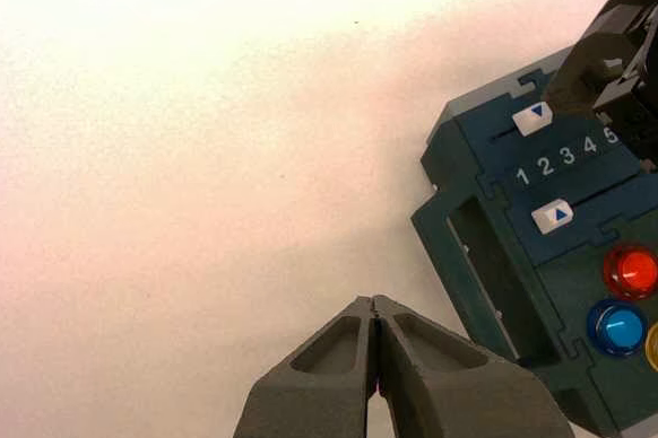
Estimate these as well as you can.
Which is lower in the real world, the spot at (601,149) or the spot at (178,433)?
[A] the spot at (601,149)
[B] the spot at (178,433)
B
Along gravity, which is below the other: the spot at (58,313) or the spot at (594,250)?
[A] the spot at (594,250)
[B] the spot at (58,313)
B
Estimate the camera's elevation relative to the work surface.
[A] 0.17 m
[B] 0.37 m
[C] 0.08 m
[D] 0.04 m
B
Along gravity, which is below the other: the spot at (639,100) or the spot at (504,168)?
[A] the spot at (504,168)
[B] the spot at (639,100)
A
